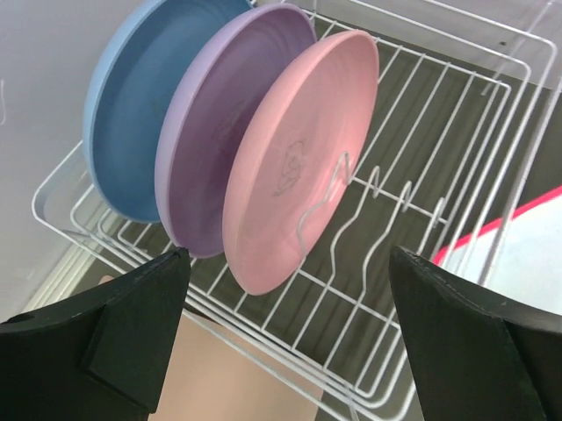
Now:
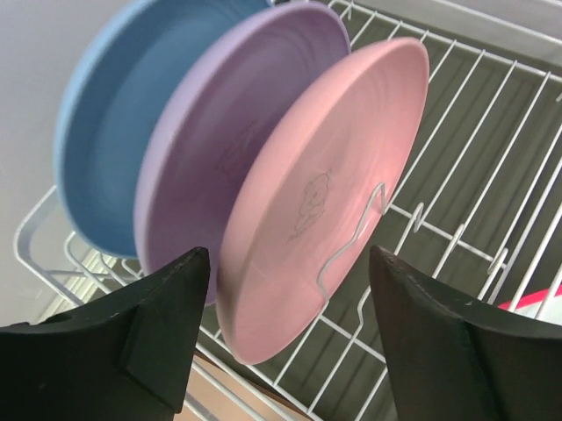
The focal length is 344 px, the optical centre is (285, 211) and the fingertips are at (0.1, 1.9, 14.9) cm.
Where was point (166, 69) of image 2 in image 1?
[168, 57]
